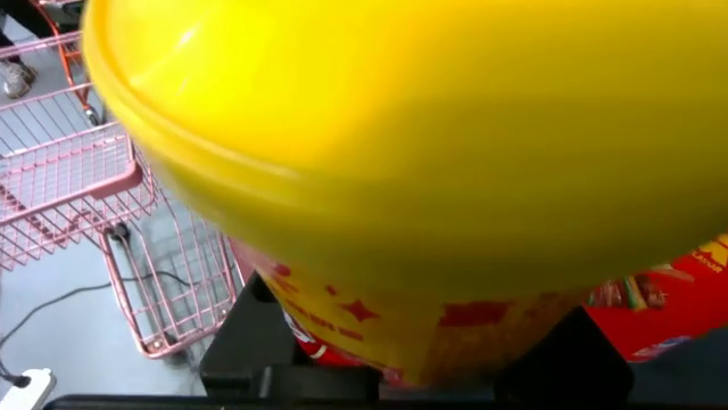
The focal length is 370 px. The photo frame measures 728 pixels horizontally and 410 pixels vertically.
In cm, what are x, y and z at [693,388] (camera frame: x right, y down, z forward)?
(20.8, 11.6, 23.7)

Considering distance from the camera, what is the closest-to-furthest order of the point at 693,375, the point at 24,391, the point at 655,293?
the point at 655,293 < the point at 693,375 < the point at 24,391

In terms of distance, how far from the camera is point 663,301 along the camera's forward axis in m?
0.193

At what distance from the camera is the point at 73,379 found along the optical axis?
3.858ft

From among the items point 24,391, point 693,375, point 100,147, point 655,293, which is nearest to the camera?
point 655,293

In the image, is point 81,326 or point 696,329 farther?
point 81,326

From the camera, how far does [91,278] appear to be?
137.3 centimetres

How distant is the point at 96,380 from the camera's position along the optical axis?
3.832ft

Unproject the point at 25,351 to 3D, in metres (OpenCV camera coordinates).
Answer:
(-1.120, 0.485, 1.239)

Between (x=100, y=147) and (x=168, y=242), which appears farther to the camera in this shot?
(x=168, y=242)

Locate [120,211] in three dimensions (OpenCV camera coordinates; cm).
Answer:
(-44.7, 1.2, 68.5)

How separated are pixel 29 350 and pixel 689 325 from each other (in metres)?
1.702

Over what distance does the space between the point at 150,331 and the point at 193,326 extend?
142mm

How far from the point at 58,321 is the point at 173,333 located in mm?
435

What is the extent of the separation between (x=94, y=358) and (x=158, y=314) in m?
0.221

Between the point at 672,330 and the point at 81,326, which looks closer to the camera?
the point at 672,330

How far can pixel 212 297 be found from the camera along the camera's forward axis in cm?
129.4

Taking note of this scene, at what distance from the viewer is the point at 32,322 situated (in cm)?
129.2

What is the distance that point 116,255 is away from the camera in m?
1.381

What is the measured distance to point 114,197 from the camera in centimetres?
65.6

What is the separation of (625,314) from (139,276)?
4.876 ft

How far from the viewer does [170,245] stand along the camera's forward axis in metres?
1.414

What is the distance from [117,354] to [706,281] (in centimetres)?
148.0
